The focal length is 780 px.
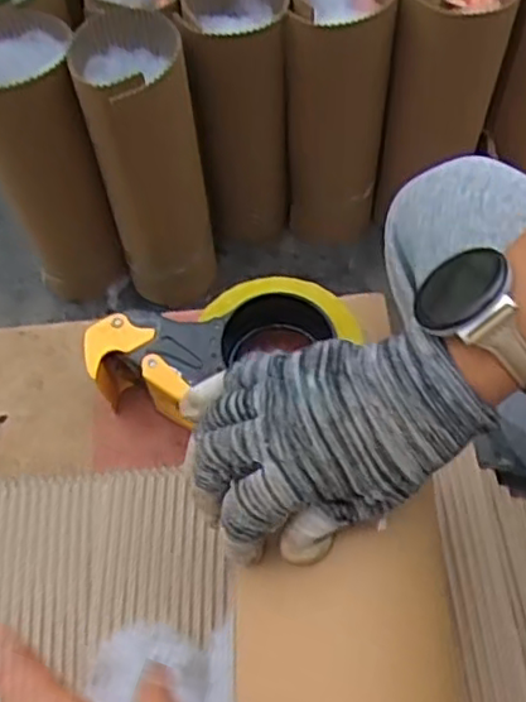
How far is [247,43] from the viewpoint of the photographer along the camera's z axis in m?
0.647

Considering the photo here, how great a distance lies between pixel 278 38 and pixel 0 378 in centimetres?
35.0

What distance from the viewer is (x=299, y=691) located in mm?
336

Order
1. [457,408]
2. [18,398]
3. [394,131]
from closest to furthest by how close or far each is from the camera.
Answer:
[457,408], [18,398], [394,131]

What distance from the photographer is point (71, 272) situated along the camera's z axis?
79.4 centimetres

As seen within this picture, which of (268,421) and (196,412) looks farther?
(196,412)

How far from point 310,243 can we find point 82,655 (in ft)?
1.906

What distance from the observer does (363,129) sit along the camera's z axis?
0.761 meters

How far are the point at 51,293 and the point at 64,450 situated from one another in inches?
13.68

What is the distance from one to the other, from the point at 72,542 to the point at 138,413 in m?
0.127

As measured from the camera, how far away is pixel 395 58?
708 millimetres

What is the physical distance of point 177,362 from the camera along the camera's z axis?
491 mm

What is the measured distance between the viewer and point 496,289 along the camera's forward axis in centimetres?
30.6

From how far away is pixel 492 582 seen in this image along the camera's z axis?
432 mm

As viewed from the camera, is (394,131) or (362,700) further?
(394,131)

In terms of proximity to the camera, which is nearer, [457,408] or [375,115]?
[457,408]

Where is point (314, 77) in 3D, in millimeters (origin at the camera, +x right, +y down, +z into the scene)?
(45, -238, 688)

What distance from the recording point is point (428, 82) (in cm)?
72.9

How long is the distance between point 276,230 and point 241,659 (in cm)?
60.4

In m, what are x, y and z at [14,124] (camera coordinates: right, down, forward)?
(-0.203, -0.185, 0.648)

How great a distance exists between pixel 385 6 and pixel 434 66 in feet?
0.265

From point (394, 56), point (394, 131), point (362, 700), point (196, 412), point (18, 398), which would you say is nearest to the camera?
point (362, 700)

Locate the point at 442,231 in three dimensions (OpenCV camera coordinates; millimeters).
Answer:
(112, -74, 486)
